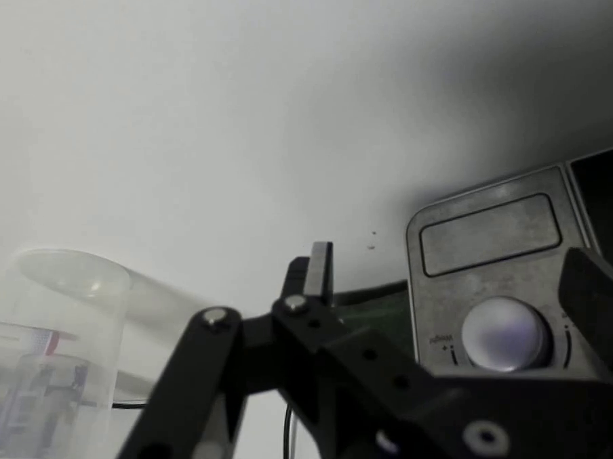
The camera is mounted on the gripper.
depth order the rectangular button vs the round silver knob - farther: the rectangular button
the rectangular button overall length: 2 inches
